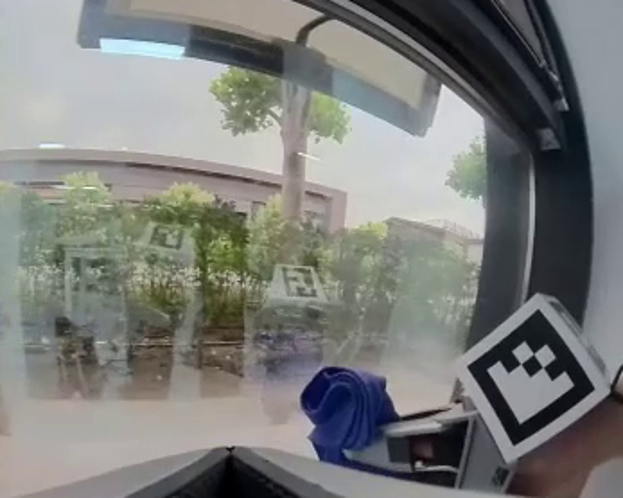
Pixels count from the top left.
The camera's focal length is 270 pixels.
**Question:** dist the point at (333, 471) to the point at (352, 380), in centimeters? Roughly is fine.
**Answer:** about 14 centimetres

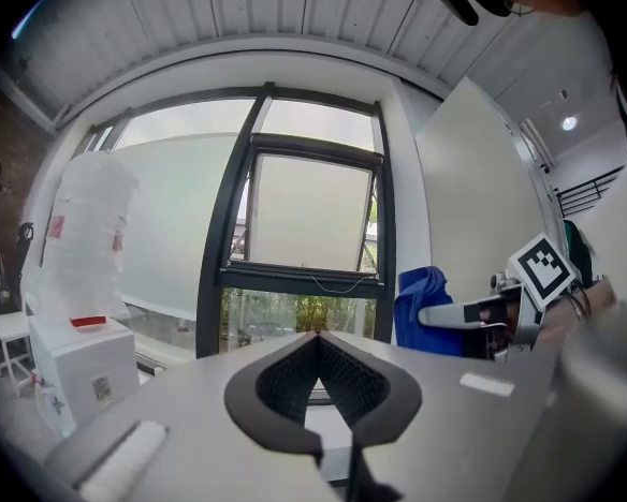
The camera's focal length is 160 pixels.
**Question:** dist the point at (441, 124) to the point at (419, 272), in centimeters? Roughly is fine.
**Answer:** about 75 centimetres

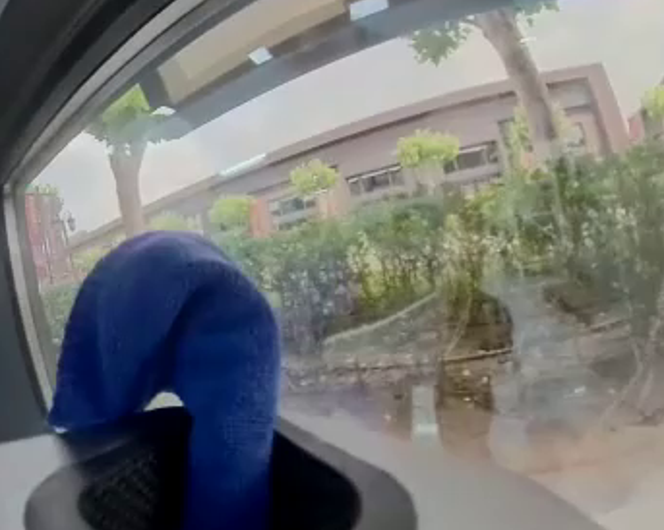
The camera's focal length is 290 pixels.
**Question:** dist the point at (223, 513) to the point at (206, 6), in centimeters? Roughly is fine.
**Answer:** about 22 centimetres

